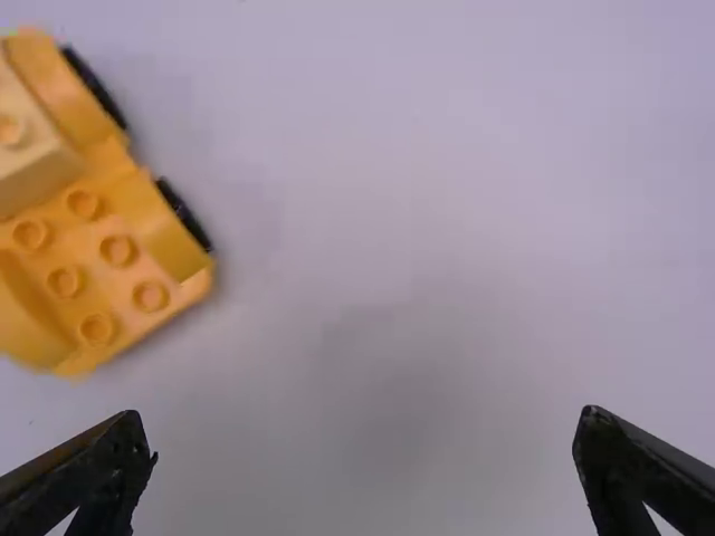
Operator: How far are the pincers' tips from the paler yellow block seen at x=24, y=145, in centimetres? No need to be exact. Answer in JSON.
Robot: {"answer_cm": 11}
